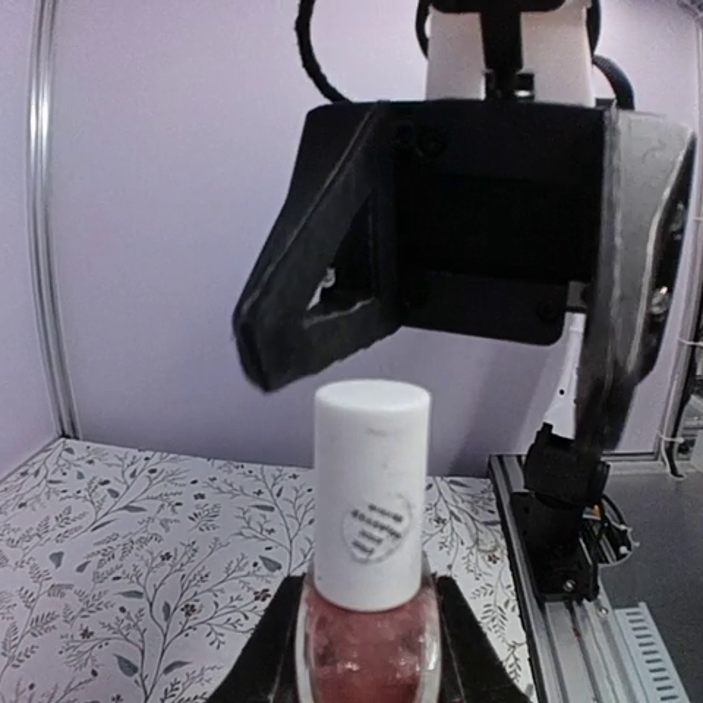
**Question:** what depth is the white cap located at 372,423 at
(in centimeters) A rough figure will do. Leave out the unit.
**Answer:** 6

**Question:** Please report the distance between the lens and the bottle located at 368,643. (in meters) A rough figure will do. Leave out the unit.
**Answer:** 0.06

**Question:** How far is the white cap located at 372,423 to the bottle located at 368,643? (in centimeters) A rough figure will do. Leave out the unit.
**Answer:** 3

